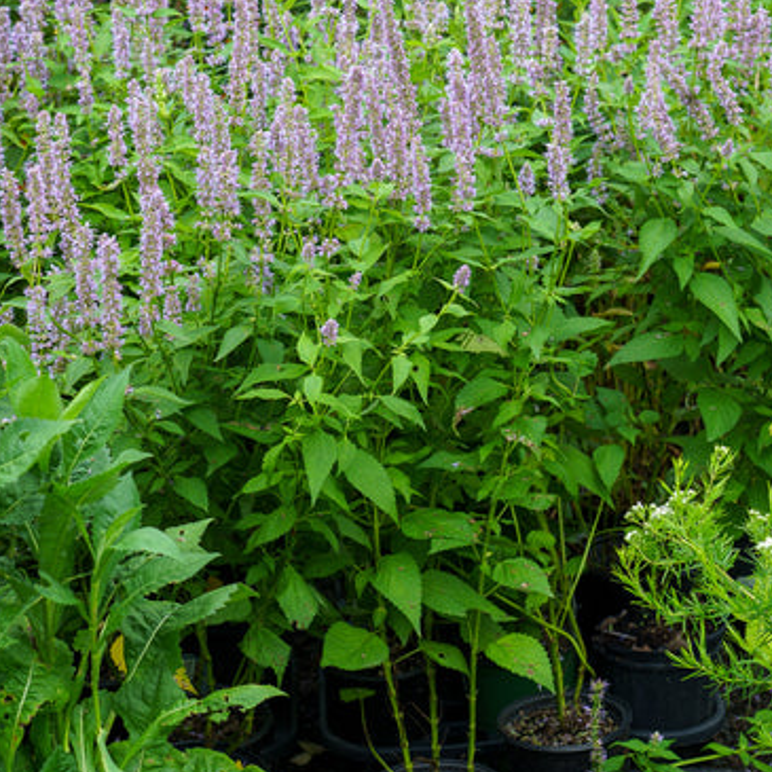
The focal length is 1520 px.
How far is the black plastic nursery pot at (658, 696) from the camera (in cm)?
327.9
